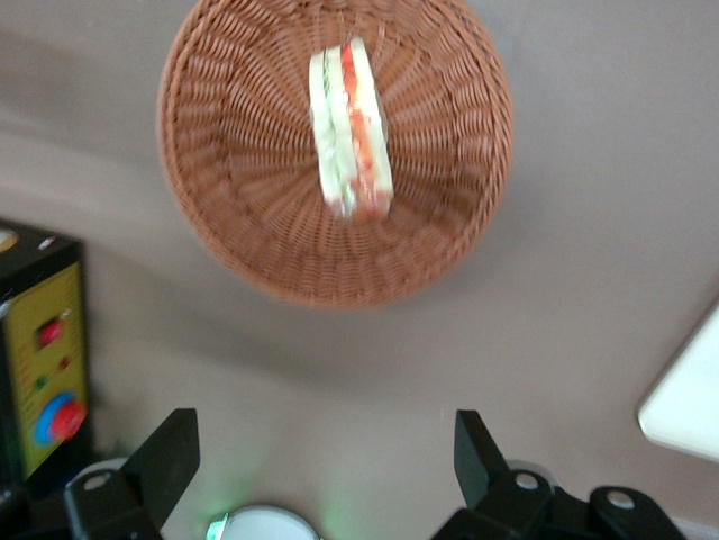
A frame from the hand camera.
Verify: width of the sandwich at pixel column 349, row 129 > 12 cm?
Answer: no
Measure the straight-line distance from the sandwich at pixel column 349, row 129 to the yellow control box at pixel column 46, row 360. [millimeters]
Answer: roughly 408 mm
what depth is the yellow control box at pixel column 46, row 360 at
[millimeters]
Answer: It's 460 mm away.
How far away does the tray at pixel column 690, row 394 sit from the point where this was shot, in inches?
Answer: Looks like 18.8 in.
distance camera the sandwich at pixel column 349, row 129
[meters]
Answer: 0.313 m, roughly.
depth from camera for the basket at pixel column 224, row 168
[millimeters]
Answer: Looks like 416 mm.
